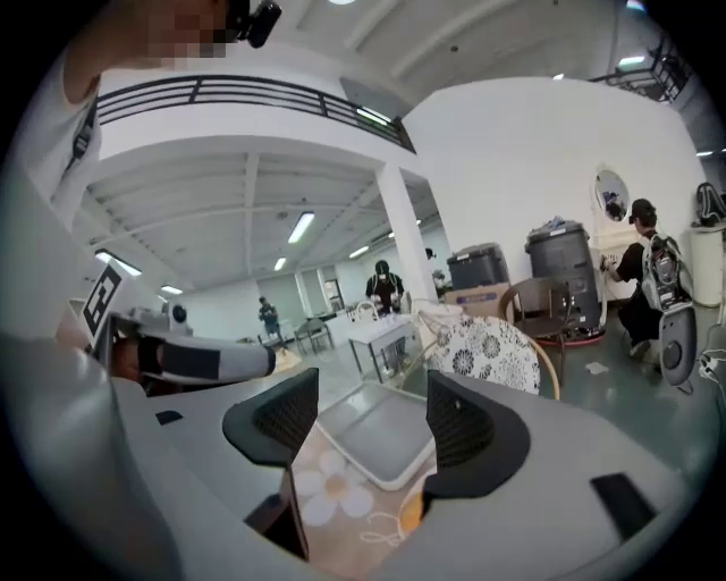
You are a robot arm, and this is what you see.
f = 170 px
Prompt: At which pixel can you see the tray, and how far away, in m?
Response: (380, 436), 0.31 m

